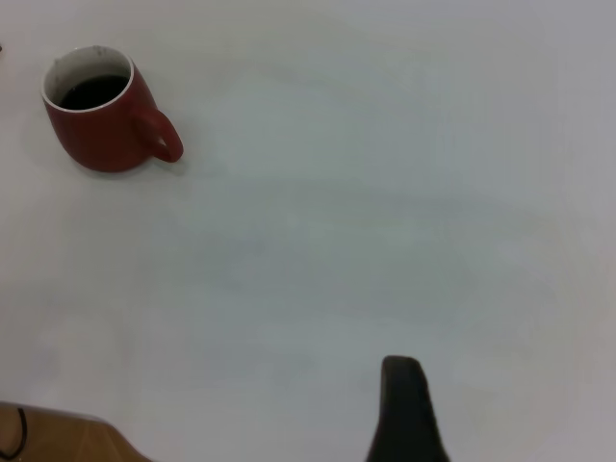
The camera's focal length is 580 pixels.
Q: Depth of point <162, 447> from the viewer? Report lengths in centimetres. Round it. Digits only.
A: 46
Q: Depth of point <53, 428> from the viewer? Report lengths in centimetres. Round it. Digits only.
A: 47
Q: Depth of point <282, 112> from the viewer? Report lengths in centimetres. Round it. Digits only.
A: 62
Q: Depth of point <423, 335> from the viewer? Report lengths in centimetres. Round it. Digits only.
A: 50
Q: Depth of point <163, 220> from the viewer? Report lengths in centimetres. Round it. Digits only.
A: 55
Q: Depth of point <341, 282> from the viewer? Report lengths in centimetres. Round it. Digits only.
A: 52
